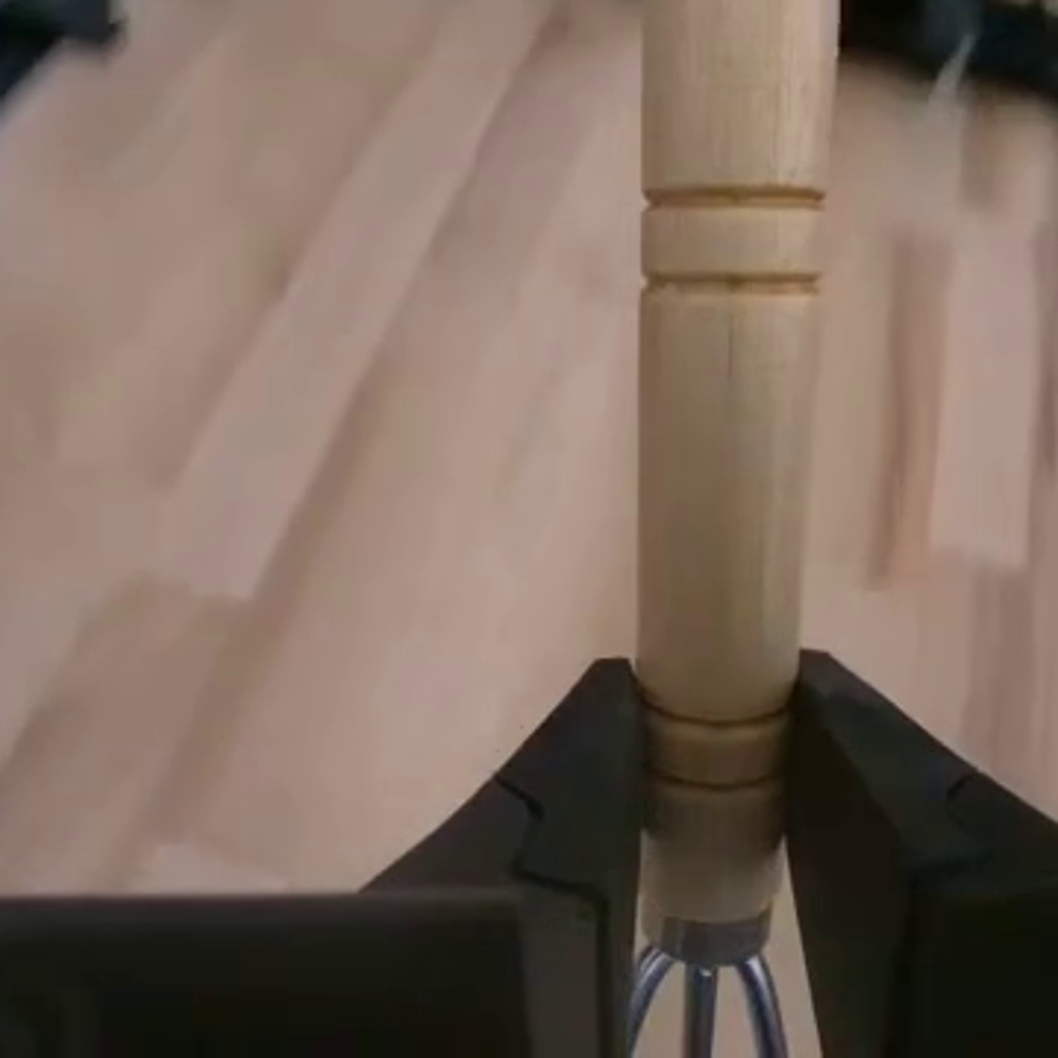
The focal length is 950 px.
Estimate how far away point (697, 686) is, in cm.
9.4
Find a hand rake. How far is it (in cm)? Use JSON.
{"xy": [727, 383], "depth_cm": 8.6}
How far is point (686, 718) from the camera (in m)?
0.096
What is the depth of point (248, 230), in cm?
40.2
